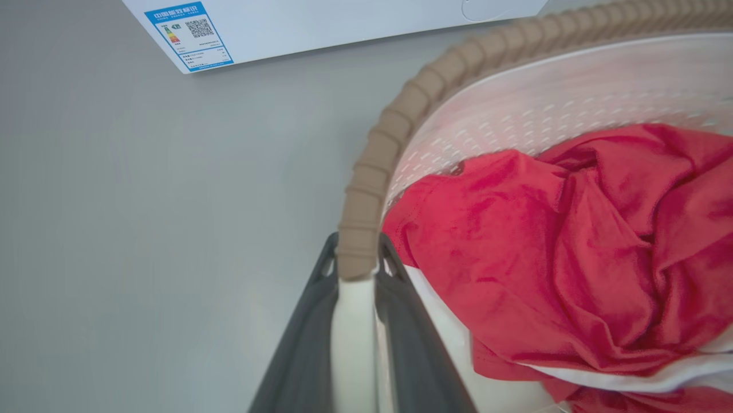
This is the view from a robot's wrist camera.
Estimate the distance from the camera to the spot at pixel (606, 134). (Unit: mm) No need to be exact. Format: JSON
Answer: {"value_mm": 174}
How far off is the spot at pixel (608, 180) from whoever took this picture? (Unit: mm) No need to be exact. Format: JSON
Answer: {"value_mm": 168}
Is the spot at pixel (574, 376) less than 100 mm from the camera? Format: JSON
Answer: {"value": false}
